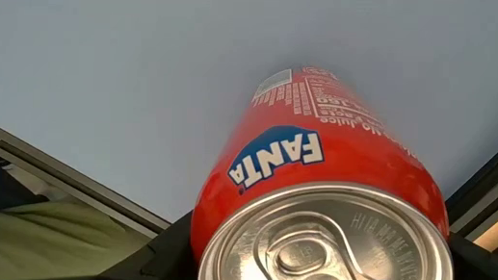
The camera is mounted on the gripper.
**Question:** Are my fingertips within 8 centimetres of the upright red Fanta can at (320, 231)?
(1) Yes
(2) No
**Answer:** 1

